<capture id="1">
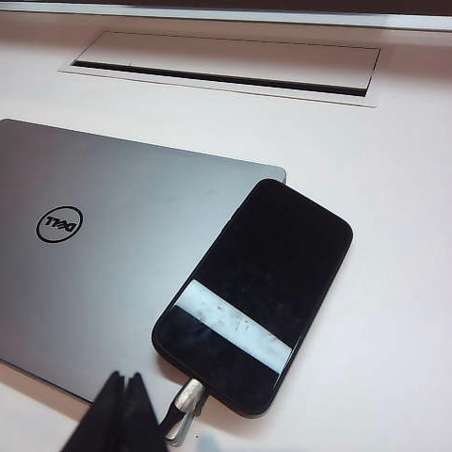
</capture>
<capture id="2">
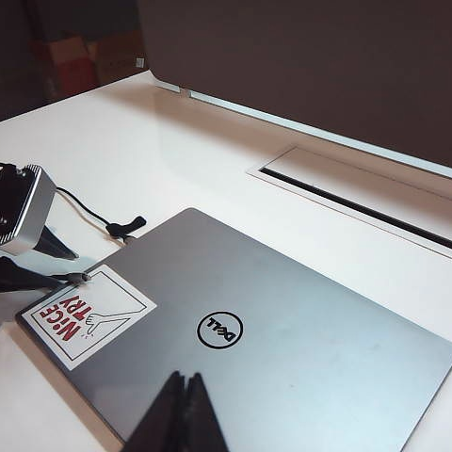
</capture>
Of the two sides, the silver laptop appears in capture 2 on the right.
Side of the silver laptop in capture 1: left.
